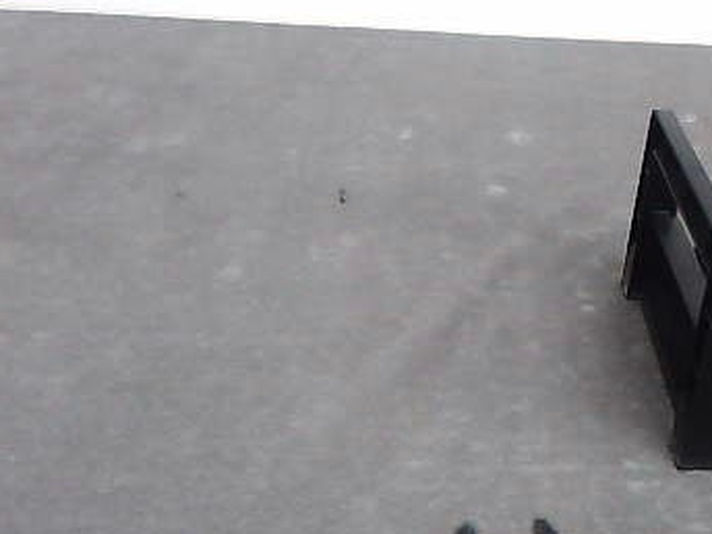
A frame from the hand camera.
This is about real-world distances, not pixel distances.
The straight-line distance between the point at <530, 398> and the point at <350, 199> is 0.174 meters.
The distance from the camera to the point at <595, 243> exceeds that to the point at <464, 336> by 0.066 meters.
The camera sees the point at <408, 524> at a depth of 0.278 meters.
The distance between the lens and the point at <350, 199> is 0.472 meters.
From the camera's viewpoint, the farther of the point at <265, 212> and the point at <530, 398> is the point at <265, 212>.
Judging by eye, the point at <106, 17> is 0.732 meters from the camera.
